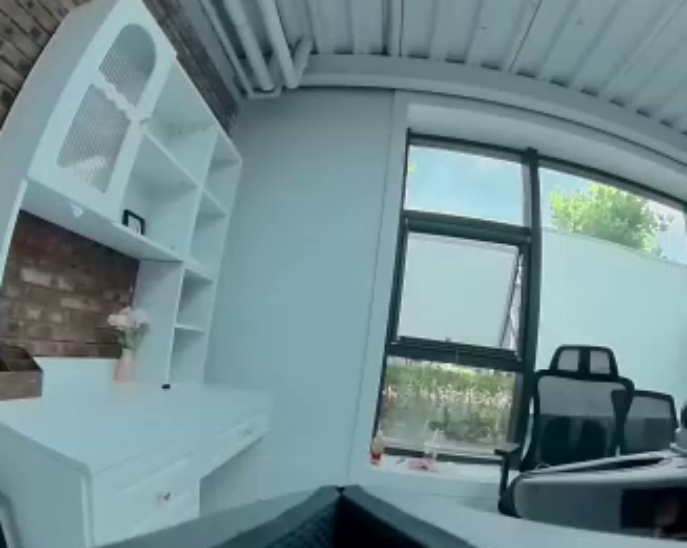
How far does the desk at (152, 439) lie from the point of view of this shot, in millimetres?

About 556 mm from the camera.

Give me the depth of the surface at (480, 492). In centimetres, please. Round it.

Somewhere near 140 cm.

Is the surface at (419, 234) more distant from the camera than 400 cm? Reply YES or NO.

NO

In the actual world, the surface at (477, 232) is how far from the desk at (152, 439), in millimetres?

The distance is about 2120 mm.

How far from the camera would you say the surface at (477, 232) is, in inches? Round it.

Close to 82 in.

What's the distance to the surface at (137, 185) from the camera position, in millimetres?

Depth: 1190 mm.

